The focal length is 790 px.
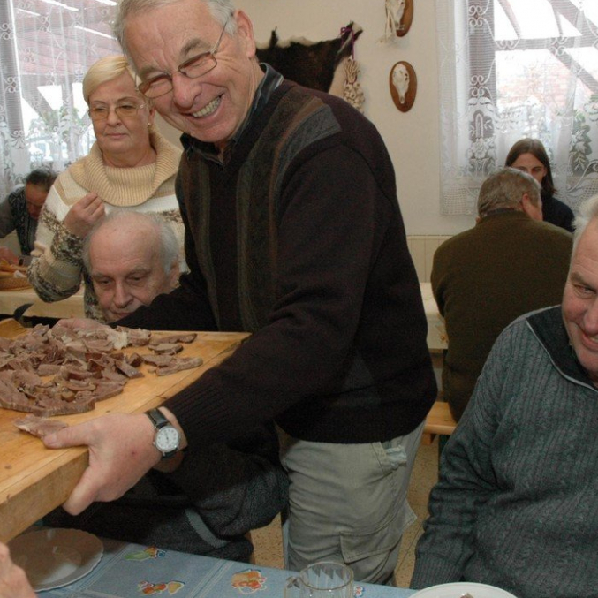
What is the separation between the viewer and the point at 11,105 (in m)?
5.78

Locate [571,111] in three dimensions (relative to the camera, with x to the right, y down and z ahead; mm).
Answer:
(1508, -1035, 4378)

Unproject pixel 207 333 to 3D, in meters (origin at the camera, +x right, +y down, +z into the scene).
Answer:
(-0.19, 0.07, 1.67)

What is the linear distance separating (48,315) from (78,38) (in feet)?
7.83

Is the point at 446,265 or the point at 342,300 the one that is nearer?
the point at 342,300

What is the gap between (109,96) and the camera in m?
2.60

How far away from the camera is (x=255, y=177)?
155 centimetres

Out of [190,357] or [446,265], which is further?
[446,265]

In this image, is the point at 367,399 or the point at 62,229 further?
the point at 62,229

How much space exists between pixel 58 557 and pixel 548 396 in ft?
3.21

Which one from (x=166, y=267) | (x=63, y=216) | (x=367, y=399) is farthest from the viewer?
(x=63, y=216)

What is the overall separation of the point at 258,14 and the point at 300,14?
299mm

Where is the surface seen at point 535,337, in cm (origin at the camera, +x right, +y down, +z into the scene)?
(46, 8, 154)

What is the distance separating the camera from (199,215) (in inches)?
68.3

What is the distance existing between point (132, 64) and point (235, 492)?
888 millimetres

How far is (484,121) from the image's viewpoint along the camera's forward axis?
4.55 metres

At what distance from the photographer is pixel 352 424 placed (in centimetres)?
161

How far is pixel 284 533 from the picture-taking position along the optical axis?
72.5 inches

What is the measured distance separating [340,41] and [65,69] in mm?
2058

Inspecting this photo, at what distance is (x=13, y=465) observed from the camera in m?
1.05

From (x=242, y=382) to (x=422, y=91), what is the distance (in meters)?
3.81

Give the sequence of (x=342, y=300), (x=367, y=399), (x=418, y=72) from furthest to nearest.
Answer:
(x=418, y=72) → (x=367, y=399) → (x=342, y=300)

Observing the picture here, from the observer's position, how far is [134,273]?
216 centimetres
